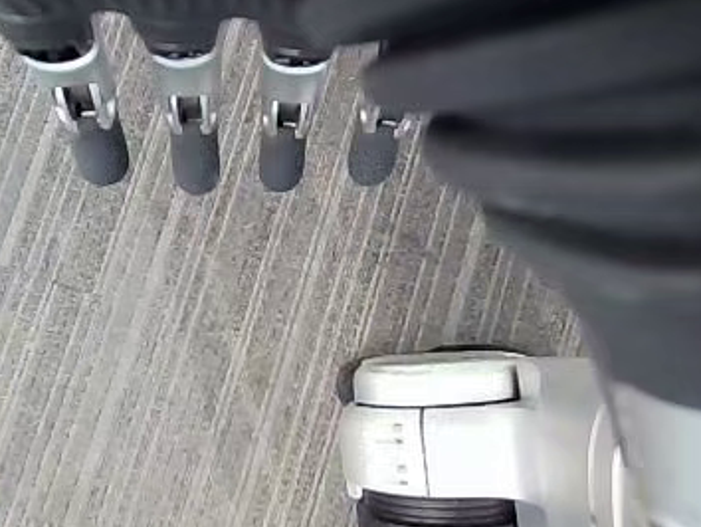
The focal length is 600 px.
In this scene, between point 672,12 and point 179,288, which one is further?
point 179,288

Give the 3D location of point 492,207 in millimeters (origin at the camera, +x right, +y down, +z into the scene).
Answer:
(19, -8, 85)

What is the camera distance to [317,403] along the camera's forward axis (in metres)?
0.60

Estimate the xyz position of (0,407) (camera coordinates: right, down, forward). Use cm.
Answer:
(-34.2, 13.9, 59.4)

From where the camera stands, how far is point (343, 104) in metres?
0.60

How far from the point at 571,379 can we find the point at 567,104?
1.034 feet

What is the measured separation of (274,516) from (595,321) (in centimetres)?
57.7

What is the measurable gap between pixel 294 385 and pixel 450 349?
15.5 centimetres

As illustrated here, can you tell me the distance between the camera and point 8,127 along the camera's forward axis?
0.59 meters

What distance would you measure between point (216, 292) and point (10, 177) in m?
0.24

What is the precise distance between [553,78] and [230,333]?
0.56 meters

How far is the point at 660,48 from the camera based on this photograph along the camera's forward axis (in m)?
0.06

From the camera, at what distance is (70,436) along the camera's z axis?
597 millimetres

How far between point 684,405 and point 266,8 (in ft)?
0.28

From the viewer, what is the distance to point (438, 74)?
7.5 centimetres

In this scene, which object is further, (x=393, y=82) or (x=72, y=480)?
(x=72, y=480)

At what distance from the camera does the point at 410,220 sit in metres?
0.60

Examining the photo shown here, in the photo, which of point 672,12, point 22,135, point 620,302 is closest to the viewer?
point 672,12

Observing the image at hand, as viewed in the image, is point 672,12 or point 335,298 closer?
point 672,12

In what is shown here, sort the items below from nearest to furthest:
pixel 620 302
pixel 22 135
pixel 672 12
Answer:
pixel 672 12 < pixel 620 302 < pixel 22 135

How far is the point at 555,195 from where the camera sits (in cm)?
7.6

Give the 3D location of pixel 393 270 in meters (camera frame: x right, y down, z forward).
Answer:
(0.041, 0.004, 0.599)

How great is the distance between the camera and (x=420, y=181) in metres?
0.60
